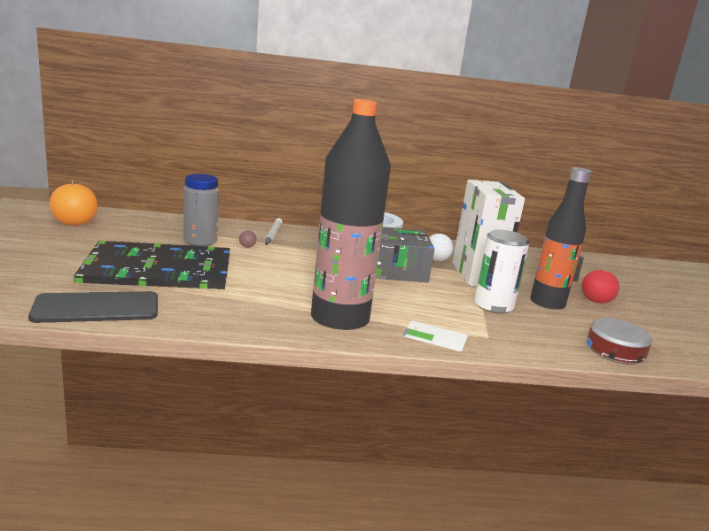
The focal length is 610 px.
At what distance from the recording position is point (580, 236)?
976 millimetres

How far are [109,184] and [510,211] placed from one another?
963 millimetres

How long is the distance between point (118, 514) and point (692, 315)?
54.21 inches

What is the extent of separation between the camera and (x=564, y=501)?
175.5 centimetres

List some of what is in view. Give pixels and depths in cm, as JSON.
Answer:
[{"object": "book", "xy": [155, 265], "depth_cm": 96.6}, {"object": "ball", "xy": [441, 247], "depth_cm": 113.3}, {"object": "marker", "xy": [273, 231], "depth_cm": 117.5}, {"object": "can", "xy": [619, 341], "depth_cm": 85.6}]

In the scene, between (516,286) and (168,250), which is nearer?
(516,286)

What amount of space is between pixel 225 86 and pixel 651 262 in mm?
1018

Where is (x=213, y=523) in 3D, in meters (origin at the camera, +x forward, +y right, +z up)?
(1.536, -0.356, -0.650)

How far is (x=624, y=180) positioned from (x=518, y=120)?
12.43 inches

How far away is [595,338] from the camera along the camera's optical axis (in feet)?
2.890

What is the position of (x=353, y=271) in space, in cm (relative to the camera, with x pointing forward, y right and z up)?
(83.1, -0.2, -0.8)

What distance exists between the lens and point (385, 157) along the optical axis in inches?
31.48

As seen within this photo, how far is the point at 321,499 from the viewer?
1654mm

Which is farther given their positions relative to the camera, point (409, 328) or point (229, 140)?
point (229, 140)

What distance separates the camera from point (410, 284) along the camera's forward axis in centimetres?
104.4

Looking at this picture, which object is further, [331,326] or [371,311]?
[371,311]

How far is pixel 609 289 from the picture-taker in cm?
103.3

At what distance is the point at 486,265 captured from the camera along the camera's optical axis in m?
0.956
